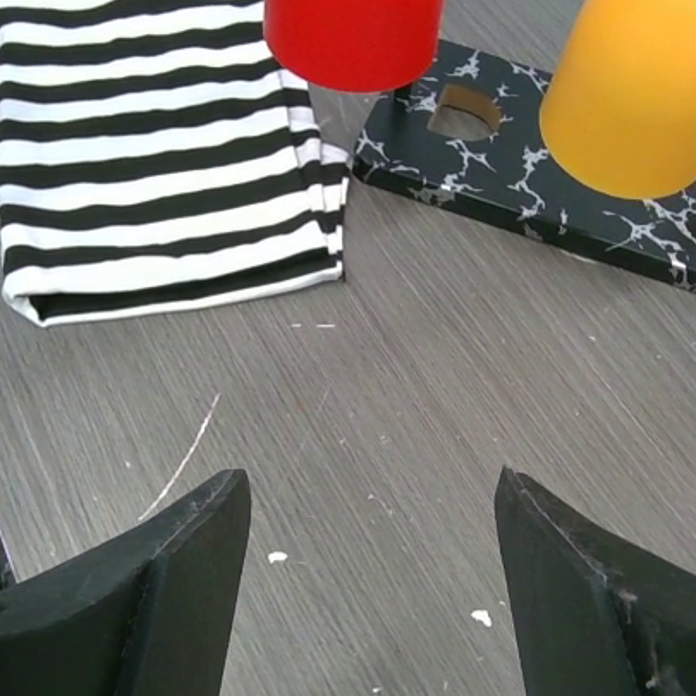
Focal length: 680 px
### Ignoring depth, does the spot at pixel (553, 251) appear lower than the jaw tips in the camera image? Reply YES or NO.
NO.

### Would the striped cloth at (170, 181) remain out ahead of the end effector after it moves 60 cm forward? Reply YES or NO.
NO.

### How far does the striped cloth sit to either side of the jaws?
Left by 13.0 cm.

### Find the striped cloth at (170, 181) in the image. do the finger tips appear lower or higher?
Lower.

